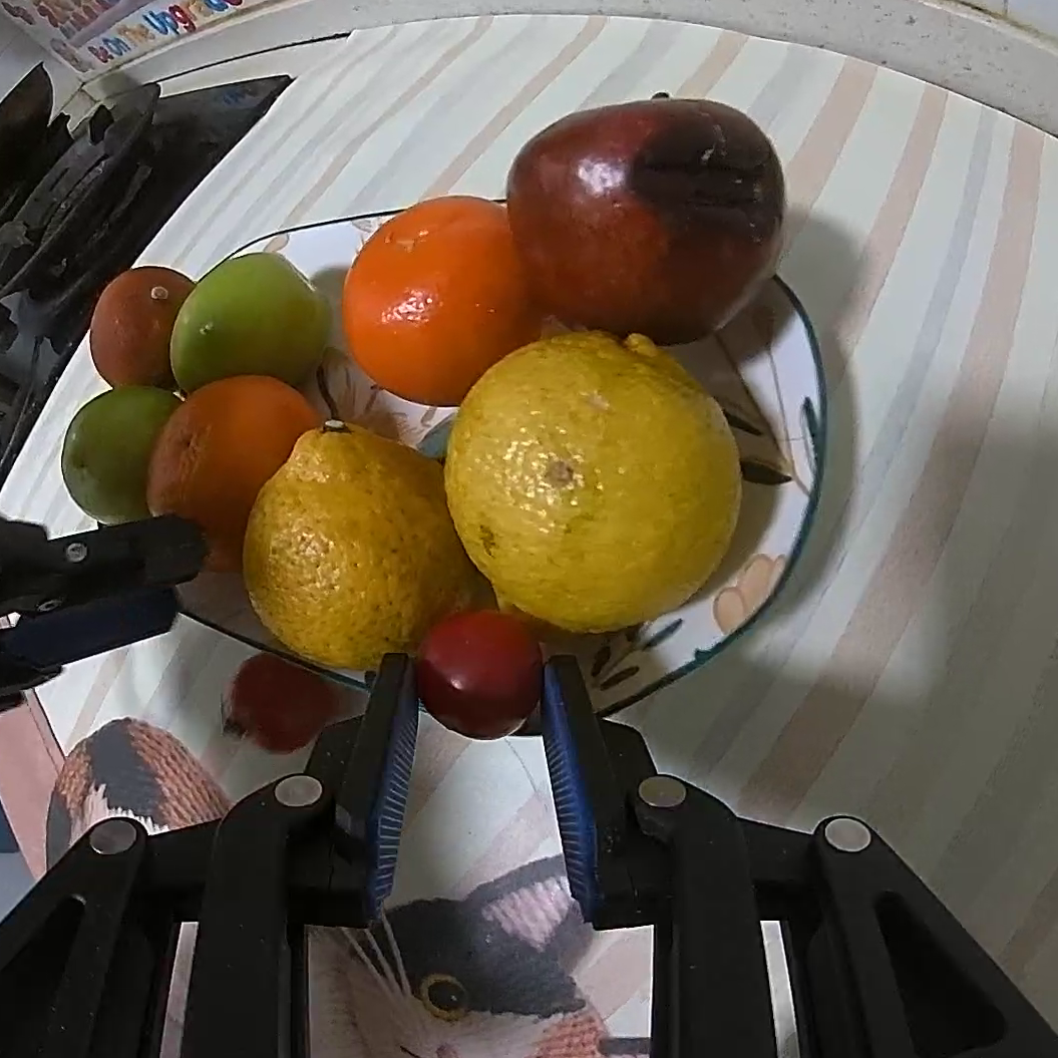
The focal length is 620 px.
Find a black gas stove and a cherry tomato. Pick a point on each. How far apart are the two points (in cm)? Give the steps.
Black gas stove: at (104, 184), depth ≈ 35.7 cm
Cherry tomato: at (477, 673), depth ≈ 11.8 cm
Gap in the image plane ≈ 39.8 cm
Depth gap = 35.7 - 11.8 = 23.9 cm
Straight-line distance = √(gap in the image plane² + depth gap²) = √(39.8² + 23.9²) = 46.4 cm
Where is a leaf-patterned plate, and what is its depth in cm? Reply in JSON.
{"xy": [756, 365], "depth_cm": 14.8}
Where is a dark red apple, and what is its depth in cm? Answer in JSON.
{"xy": [644, 211], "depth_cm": 10.4}
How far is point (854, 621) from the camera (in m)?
0.135
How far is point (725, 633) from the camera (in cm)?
12.1
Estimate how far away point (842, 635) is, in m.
0.136
